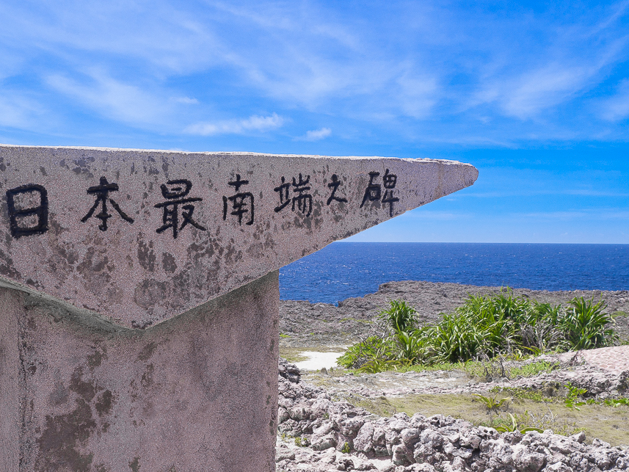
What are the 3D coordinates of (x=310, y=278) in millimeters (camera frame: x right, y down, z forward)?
(-385, 3710, 42624)

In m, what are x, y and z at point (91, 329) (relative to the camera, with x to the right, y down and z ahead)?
(-0.93, 0.39, 2.04)

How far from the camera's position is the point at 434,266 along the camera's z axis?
58.3m

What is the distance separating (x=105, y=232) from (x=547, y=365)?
535 centimetres

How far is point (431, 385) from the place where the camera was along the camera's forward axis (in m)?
5.61

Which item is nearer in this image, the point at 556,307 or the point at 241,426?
the point at 241,426

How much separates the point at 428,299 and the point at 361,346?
832 cm

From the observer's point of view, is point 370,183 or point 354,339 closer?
point 370,183

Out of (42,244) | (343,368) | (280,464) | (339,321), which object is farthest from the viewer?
(339,321)

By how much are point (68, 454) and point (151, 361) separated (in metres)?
0.48

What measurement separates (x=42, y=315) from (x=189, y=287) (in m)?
0.58

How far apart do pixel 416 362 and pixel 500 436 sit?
4.00m

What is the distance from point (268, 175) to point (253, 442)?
1.34 metres

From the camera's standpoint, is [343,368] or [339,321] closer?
[343,368]

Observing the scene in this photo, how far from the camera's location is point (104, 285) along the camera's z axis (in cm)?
190

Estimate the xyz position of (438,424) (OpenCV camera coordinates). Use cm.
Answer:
(87, 133, 344)

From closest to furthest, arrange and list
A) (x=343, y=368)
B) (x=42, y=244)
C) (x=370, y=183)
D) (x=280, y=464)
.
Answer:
(x=42, y=244) < (x=370, y=183) < (x=280, y=464) < (x=343, y=368)

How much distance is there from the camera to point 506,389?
4962 mm

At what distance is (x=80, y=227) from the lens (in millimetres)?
1854

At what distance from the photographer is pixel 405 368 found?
6.75 meters

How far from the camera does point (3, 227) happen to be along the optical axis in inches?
67.6

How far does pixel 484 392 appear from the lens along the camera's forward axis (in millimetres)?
4969

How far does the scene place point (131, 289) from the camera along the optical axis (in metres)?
1.96
